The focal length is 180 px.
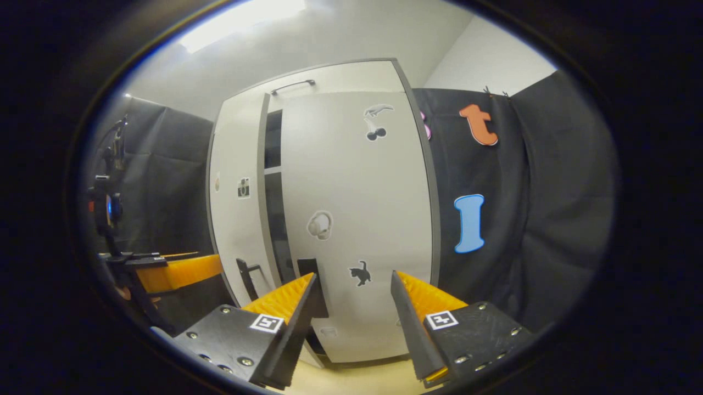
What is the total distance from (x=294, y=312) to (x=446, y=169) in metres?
0.776

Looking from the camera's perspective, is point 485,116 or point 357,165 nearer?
point 357,165

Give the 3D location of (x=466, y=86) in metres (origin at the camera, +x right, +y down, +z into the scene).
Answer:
(0.870, -1.004, 0.843)

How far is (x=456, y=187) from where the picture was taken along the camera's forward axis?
26.20 inches

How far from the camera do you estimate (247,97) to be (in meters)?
0.332

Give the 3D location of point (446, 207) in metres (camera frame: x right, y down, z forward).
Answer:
(0.410, 0.026, 0.686)

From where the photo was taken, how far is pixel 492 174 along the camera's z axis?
0.596m

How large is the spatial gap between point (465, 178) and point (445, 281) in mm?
570

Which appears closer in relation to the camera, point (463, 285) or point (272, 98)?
point (272, 98)

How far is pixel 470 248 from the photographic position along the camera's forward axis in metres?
0.658

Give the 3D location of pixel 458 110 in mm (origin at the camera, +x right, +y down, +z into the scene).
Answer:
(505, -494, 620)

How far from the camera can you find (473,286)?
0.650 m

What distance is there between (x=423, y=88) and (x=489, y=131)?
1.352 ft

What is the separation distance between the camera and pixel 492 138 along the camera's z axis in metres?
0.570

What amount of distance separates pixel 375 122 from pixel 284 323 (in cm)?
32.3

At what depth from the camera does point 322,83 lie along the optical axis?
31.2 cm

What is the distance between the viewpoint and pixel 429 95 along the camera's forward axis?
26.13 inches

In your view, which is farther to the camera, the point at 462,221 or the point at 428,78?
the point at 428,78

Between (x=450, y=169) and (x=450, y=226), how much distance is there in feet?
0.923

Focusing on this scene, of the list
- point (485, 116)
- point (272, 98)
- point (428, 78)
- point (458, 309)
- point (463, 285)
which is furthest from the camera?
point (428, 78)

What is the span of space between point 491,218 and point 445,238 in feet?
0.828

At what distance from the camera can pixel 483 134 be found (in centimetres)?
58.6

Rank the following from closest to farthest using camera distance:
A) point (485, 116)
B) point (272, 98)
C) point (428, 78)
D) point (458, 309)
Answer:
point (458, 309) → point (272, 98) → point (485, 116) → point (428, 78)
